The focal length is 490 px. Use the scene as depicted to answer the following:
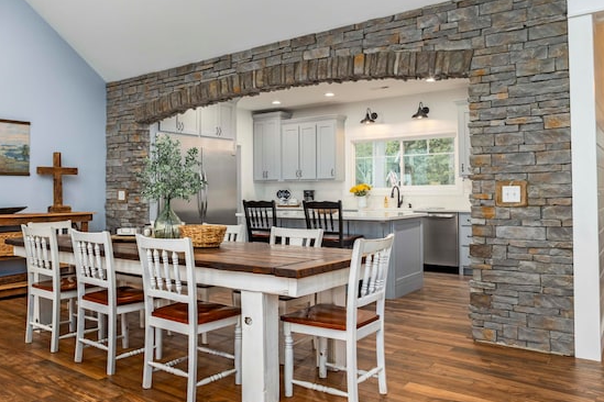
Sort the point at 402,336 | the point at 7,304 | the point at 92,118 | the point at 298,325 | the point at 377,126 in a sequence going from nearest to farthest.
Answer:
the point at 298,325 < the point at 402,336 < the point at 7,304 < the point at 92,118 < the point at 377,126

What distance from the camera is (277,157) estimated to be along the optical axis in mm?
8592

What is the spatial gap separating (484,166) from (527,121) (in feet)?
1.38

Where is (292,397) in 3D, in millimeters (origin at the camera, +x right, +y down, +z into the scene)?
(-53, 1063, 2649)

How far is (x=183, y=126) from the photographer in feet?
21.6

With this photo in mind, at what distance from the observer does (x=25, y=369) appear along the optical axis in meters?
3.15

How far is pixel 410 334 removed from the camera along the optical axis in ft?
12.4

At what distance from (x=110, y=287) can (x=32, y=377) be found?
71 cm

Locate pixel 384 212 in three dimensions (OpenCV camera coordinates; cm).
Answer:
(104, 15, 609)

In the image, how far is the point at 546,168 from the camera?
3250 millimetres

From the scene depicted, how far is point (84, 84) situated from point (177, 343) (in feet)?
13.6

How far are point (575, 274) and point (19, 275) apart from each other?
5.55 metres

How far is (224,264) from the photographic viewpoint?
2548 mm

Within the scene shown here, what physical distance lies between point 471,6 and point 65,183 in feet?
16.9

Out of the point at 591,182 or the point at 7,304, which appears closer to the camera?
the point at 591,182

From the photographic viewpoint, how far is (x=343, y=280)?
271cm

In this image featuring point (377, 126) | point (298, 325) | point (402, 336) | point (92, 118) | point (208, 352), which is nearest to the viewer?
point (298, 325)

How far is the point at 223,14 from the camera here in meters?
4.61

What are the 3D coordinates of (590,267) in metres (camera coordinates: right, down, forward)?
(1.87, 0.43, 3.11)

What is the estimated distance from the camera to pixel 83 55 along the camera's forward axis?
623cm

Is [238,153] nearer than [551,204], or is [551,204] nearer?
[551,204]

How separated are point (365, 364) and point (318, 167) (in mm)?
5278
